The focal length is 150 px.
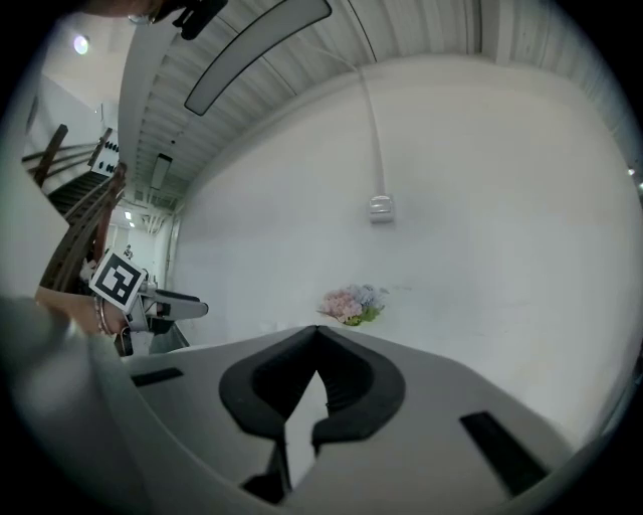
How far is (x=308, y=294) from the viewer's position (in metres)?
0.62

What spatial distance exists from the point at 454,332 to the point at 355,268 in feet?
1.30

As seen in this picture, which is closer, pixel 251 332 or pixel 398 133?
pixel 398 133

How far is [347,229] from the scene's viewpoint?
58.2 cm

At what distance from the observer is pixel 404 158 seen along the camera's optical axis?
496 millimetres

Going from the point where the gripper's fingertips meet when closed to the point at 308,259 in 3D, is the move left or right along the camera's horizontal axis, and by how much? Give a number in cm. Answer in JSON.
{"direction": "left", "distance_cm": 4.7}

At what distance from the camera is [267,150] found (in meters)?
0.97

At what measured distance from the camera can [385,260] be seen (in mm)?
496

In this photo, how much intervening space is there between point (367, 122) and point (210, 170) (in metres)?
2.13

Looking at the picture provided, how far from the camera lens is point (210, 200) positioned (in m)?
1.41

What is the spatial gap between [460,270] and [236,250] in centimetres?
116.6

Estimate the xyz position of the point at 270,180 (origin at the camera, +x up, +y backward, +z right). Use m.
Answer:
(0.467, -0.880, -0.320)

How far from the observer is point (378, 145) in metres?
0.56

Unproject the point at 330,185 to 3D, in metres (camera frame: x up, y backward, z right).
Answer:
(0.310, -0.649, 0.039)

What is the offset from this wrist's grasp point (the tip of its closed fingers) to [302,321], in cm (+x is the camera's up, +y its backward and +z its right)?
(-23.6, -51.5, -7.3)

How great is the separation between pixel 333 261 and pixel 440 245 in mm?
383

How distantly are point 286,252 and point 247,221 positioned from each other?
44.1cm

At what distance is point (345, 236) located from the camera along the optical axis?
1.908 ft

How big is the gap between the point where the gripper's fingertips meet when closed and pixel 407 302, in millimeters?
449

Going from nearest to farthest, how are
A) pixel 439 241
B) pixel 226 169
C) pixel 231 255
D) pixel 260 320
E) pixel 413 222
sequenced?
pixel 439 241, pixel 413 222, pixel 260 320, pixel 231 255, pixel 226 169

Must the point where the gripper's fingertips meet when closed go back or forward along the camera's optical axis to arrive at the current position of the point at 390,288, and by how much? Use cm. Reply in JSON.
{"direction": "forward", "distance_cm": 36.7}

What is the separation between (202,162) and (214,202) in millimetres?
1241

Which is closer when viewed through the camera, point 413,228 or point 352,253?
point 413,228

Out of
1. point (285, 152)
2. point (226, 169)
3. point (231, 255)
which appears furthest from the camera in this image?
point (226, 169)

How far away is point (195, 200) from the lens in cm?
179.5

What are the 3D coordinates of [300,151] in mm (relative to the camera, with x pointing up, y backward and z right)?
(601, -784, -120)

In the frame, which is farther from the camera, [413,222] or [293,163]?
[293,163]
